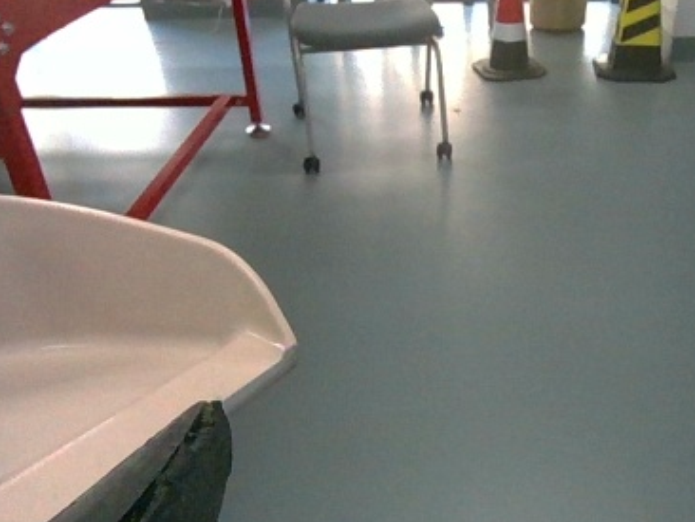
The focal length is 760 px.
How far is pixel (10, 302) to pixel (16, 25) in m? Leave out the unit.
1.292
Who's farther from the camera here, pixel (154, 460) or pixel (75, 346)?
pixel (75, 346)
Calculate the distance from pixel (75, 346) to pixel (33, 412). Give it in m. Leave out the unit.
0.030
